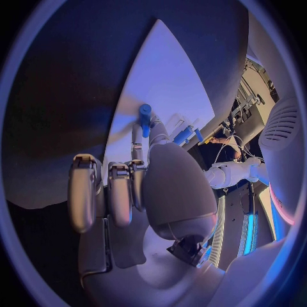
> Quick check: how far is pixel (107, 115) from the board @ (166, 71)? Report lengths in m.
0.077 meters
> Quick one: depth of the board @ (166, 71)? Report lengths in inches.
3.0 inches
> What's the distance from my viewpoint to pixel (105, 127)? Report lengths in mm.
99 millimeters
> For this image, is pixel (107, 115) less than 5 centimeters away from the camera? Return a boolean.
false
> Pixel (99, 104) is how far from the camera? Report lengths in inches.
2.8 inches
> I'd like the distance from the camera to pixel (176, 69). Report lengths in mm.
77 millimeters
